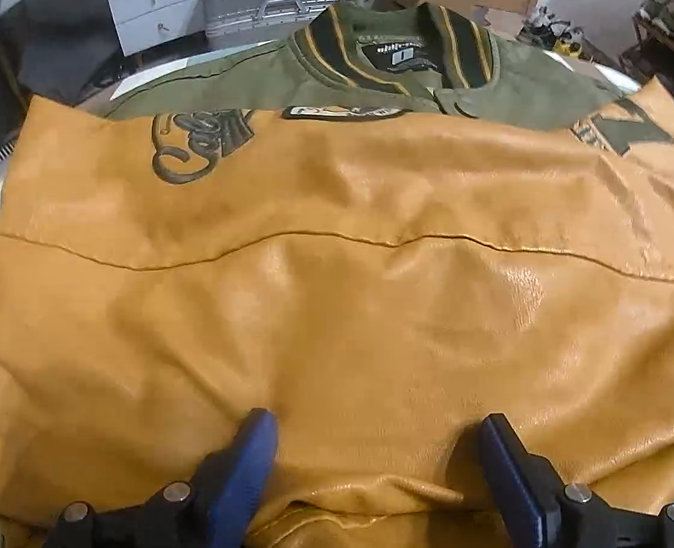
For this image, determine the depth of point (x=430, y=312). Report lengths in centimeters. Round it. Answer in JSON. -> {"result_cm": 11}
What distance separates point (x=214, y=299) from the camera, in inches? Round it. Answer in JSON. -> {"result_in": 5}
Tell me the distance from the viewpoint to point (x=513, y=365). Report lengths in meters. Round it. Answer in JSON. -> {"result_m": 0.10}
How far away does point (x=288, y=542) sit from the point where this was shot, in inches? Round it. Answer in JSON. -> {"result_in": 3}
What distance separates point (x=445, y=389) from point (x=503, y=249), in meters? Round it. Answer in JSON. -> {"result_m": 0.06}
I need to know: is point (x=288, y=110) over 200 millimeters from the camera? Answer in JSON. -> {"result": false}
